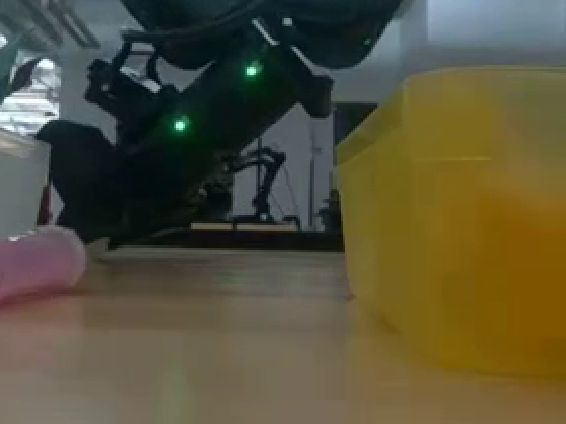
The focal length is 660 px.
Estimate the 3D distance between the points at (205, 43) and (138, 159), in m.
0.088
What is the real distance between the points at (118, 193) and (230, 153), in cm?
8.3
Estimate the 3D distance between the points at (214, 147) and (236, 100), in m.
0.033
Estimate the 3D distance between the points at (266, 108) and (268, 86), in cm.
1.6
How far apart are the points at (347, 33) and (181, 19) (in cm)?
10.6
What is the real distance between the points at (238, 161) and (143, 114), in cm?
7.3
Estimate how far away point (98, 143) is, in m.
0.400
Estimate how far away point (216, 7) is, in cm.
42.2
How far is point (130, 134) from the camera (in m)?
0.442
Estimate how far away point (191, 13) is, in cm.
42.1
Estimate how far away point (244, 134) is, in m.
0.429
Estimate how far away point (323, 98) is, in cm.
42.5
